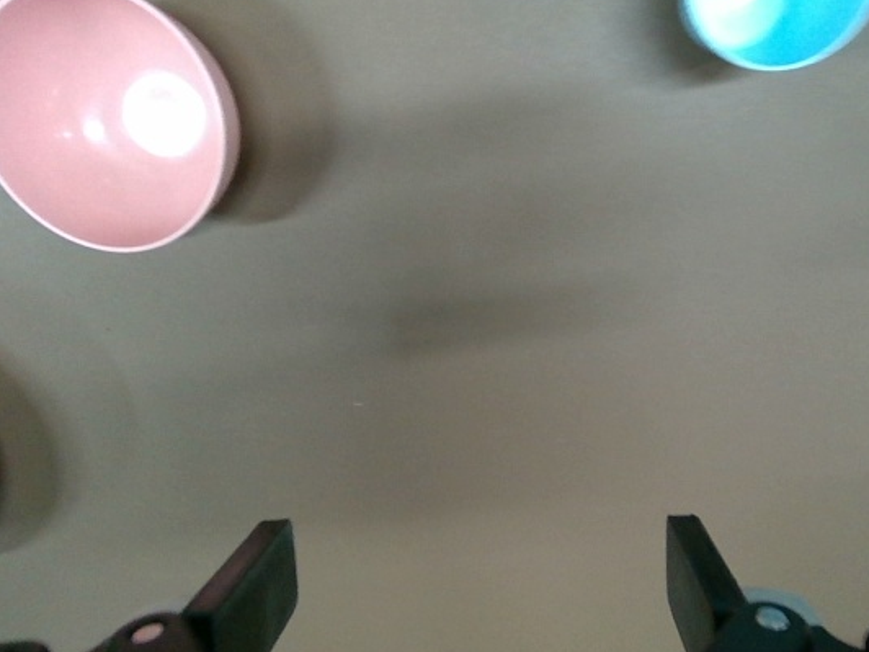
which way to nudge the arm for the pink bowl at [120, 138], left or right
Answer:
left
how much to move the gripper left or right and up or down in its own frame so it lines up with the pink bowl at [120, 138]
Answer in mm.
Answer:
220 millimetres to the left, 126 millimetres up
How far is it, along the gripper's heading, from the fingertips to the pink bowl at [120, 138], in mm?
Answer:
215 millimetres
